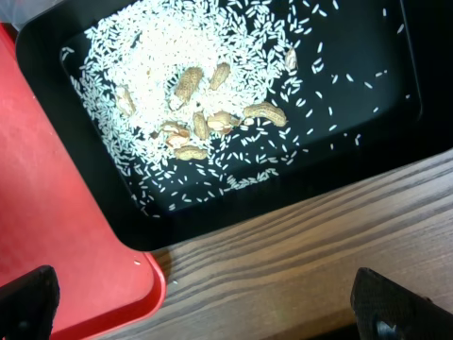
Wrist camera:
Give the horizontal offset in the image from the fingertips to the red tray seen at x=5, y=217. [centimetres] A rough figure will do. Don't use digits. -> Left nineteen centimetres
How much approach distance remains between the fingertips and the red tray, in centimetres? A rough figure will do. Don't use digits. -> Seventeen centimetres
